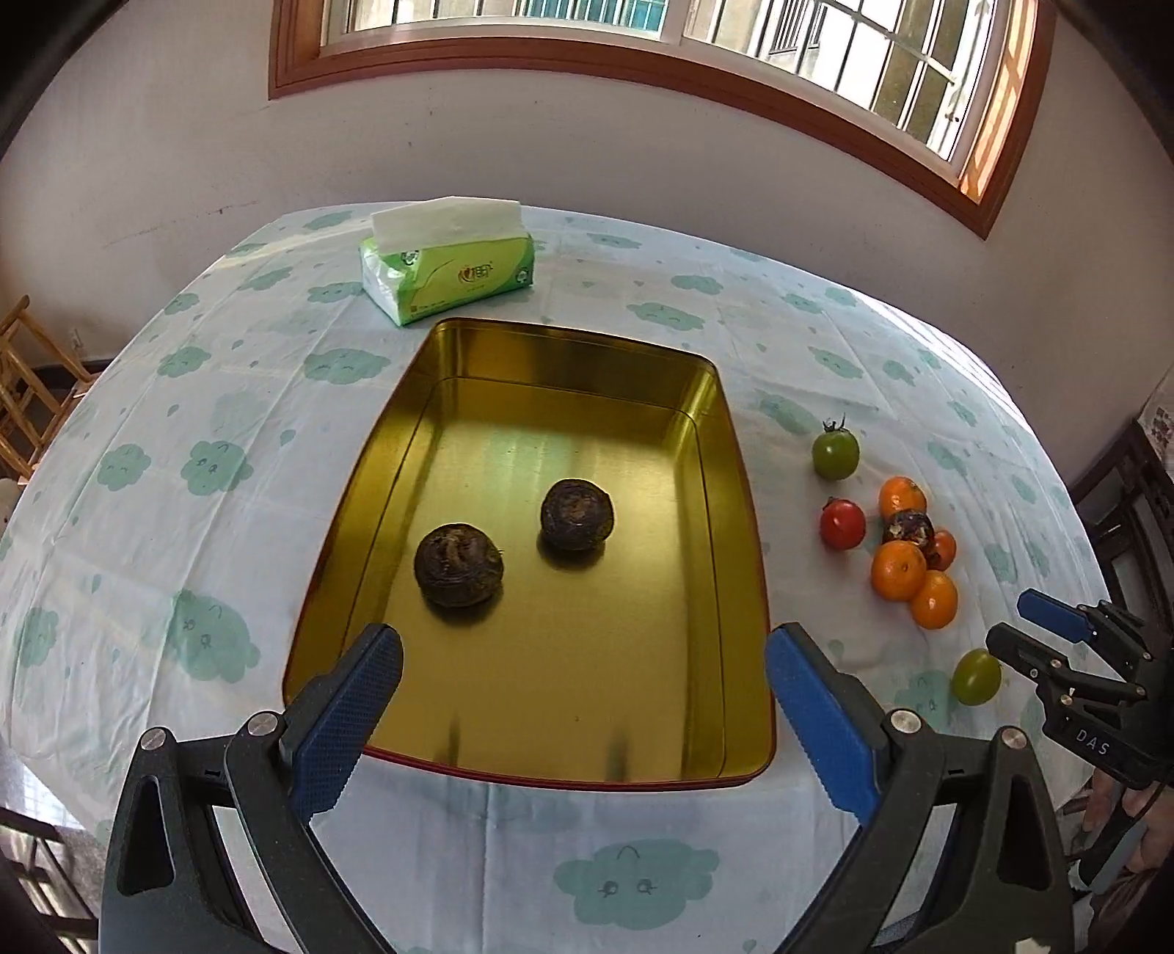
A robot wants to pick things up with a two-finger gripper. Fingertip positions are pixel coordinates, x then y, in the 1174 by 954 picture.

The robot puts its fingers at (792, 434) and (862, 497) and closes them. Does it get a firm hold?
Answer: Yes

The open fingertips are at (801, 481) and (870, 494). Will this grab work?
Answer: No

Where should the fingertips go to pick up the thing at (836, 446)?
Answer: [[800, 437], [858, 488]]

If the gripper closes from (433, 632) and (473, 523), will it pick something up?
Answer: Yes

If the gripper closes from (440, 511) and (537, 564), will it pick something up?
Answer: No

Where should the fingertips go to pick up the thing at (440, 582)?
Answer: [[415, 641], [497, 519]]

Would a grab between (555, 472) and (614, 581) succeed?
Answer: Yes

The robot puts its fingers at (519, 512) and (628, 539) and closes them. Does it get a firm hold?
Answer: Yes

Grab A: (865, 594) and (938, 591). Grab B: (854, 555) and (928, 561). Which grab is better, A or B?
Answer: A

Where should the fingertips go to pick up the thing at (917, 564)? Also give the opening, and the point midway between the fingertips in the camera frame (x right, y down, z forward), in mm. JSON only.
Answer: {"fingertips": [[863, 552], [944, 631]], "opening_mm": 86, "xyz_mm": [208, 61, 233]}

